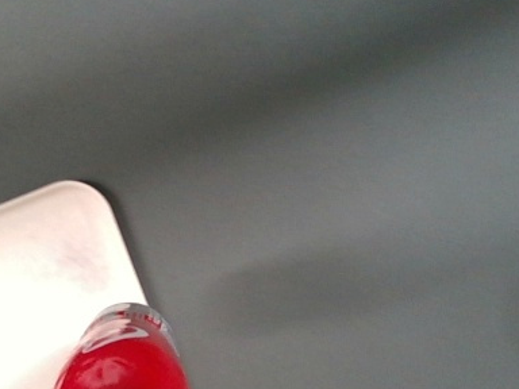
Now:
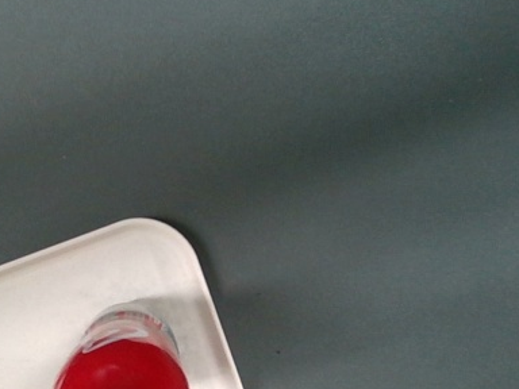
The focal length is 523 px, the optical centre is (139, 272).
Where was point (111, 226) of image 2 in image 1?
[49, 187]
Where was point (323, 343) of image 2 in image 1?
[205, 270]
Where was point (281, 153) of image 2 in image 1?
[172, 131]
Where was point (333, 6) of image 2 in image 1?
[208, 20]
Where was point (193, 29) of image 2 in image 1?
[106, 39]
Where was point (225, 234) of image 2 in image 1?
[132, 191]
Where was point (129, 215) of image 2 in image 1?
[62, 179]
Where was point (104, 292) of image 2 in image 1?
[46, 236]
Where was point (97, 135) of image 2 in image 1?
[38, 120]
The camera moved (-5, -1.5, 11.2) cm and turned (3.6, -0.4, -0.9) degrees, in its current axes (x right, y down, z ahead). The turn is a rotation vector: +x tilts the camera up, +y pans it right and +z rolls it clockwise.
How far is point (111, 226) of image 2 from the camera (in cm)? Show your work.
Match in image 1: (49, 187)
Lens distortion: small
Corrected for the turn = (49, 187) rotated by (-3.6, 0.4, 0.9) degrees = (55, 219)
Shift in x = 55 - 111 = -56 px
Pixels from centre = 55 - 139 = -84 px
Depth = (focal length * move right - pixels from centre * move ahead) / shift = (523 * (-5) - (-84) * 11.2) / (-56) = (-2615 - (-940.8)) / (-56) = -1674.2 / (-56) = 29.9 cm
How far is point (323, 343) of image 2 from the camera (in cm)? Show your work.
Match in image 1: (205, 270)
Lens distortion: small
Corrected for the turn = (205, 270) rotated by (-3.6, 0.4, 0.9) degrees = (209, 304)
Shift in x = 209 - 323 = -114 px
Pixels from centre = 209 - 139 = 70 px
Depth = (focal length * move right - pixels from centre * move ahead) / shift = (523 * (-5) - 70 * 11.2) / (-114) = (-2615 - 784) / (-114) = -3399 / (-114) = 29.8 cm
